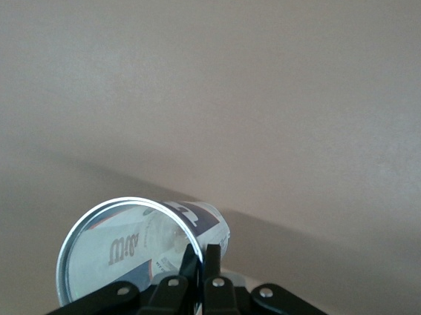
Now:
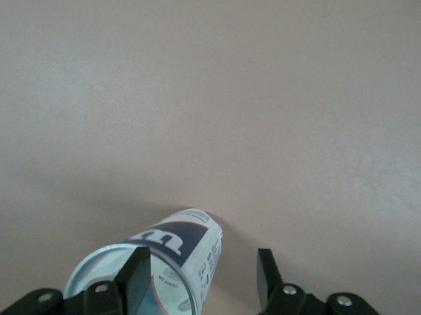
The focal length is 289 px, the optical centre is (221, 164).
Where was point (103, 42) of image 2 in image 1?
[127, 31]
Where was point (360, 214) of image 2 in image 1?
[384, 199]
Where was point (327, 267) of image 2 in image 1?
[351, 249]
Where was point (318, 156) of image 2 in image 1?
[343, 143]
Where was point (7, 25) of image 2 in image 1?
[31, 16]
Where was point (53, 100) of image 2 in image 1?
[80, 90]
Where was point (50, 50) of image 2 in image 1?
[75, 40]
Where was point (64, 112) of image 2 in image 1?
[91, 102]
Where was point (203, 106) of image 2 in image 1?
[228, 94]
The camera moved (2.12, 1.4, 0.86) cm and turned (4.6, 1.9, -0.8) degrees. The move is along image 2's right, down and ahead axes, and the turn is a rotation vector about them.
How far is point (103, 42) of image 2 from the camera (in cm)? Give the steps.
Match in image 1: (127, 31)
Lens distortion: small
Without the rotation = (127, 31) rotated by (-4.6, -1.9, 0.8) degrees = (121, 56)
Shift in x = 121 - 103 = 18 px
Pixels from centre = 121 - 221 = -100 px
Depth = (focal length * move right - pixels from centre * move ahead) / shift = (289 * 2.12 - (-100) * 0.86) / 18 = (612.68 - (-86)) / 18 = 698.68 / 18 = 38.8 cm
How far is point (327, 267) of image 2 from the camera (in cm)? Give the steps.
Match in image 1: (351, 249)
Lens distortion: small
Without the rotation = (351, 249) rotated by (-4.6, -1.9, 0.8) degrees = (342, 275)
Shift in x = 342 - 327 = 15 px
Pixels from centre = 342 - 221 = 121 px
Depth = (focal length * move right - pixels from centre * move ahead) / shift = (289 * 2.12 - 121 * 0.86) / 15 = (612.68 - 104.06) / 15 = 508.62 / 15 = 33.9 cm
